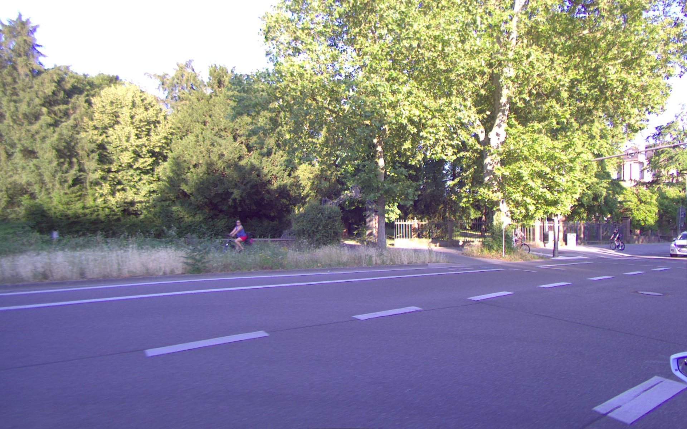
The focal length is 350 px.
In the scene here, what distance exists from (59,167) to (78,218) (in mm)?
3477

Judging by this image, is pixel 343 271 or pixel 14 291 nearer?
pixel 14 291

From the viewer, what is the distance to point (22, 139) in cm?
2397

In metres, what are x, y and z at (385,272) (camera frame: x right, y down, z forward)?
(1.28, 1.73, 11.32)

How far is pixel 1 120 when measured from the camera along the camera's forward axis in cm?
2599

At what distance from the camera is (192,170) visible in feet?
86.6

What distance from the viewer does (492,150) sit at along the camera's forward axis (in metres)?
18.4

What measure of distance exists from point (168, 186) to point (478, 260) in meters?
22.9

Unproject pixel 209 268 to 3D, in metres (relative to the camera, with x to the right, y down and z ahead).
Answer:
(-4.09, 1.49, 10.56)

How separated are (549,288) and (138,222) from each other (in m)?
27.3

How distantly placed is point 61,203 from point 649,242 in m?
50.2

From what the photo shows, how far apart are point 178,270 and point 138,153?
26144 mm

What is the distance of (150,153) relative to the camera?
3054cm

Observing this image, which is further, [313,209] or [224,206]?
[224,206]

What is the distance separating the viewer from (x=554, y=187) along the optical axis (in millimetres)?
19900

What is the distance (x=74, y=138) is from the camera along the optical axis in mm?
25169

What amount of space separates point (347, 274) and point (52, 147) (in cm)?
2397

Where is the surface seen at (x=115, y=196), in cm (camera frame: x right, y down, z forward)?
(-1682, -145, 2566)

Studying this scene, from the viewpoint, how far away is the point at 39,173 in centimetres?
2357

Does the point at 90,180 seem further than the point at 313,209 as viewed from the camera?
Yes

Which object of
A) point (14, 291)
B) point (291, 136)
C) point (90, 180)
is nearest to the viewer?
point (14, 291)

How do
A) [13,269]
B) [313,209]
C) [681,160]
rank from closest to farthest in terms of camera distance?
[13,269] < [313,209] < [681,160]

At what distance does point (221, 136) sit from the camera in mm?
29619
